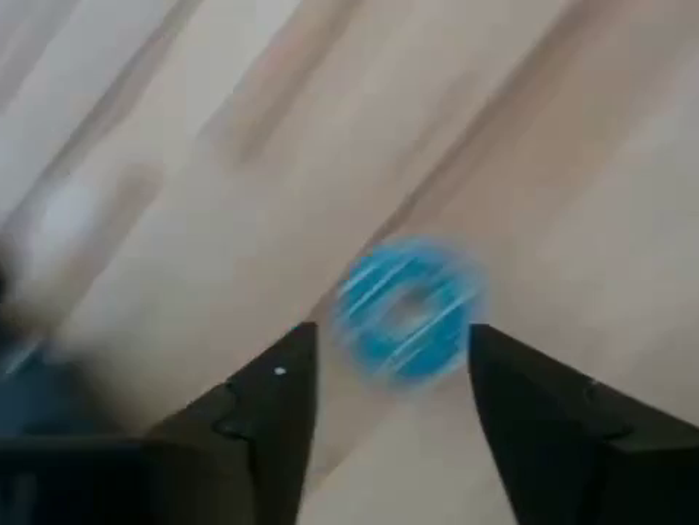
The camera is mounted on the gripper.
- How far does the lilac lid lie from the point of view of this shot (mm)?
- no lilac lid in view
- Find the depth of the spot at 290,366. I need it in mm.
- 82 mm
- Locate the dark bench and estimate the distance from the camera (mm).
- not in frame
- Let me know the depth of the small blue donut. I need it in mm.
- 157 mm
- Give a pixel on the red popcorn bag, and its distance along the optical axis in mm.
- not in the image
- Checking: how far is the spot at 370,374 from my camera right now (mm)?
- 173 mm
